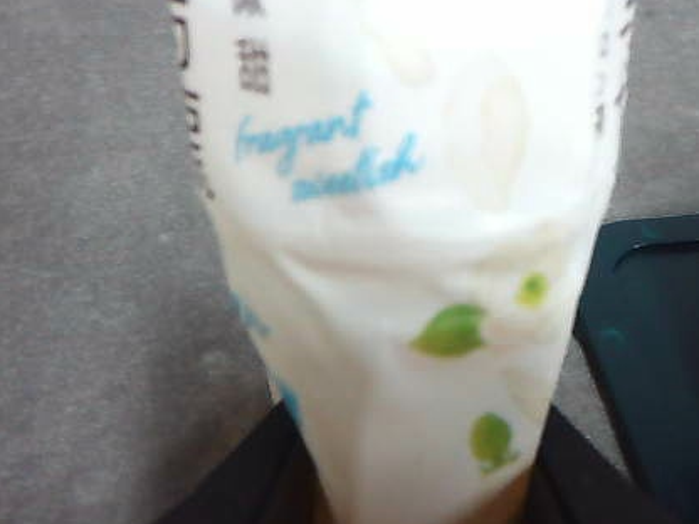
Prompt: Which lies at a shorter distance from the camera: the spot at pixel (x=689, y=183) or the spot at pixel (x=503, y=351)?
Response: spot at pixel (x=503, y=351)

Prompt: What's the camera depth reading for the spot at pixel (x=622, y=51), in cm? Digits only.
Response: 6.9

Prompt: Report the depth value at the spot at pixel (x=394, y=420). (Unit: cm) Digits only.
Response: 7.9

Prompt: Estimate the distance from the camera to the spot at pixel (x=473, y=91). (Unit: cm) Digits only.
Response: 6.5

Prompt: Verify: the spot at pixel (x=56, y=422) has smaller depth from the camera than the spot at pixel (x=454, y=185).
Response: No.

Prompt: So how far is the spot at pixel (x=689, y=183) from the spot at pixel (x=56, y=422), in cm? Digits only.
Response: 18.4

